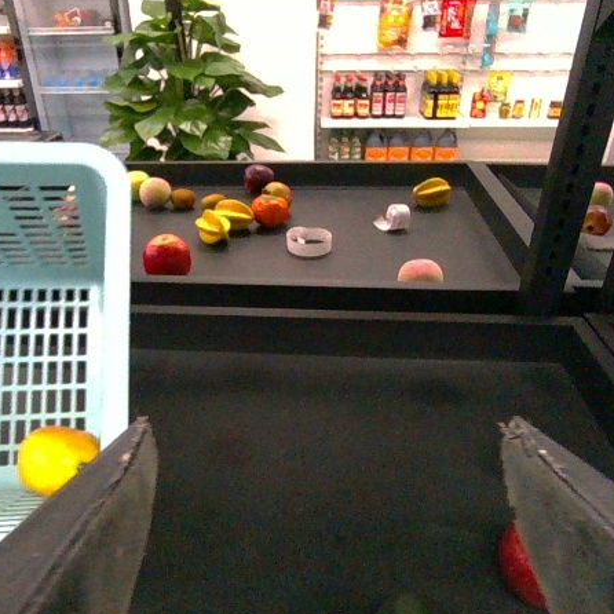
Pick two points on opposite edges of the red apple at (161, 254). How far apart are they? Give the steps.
Physical span ≈ 9.0 cm
Endpoints: (143, 254), (190, 254)
Span in pixels = 190 - 143 = 47 px
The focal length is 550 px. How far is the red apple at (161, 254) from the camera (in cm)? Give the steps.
Depth = focal length × physical span / span in pixels = 550 × 9.0 / 47 = 105.3 cm
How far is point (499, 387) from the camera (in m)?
0.787
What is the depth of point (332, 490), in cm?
63.7
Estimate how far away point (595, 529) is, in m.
0.074
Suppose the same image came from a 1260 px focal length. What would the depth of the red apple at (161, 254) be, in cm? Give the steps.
Depth = focal length × physical span / span in pixels = 1260 × 9.0 / 47 = 241.3 cm
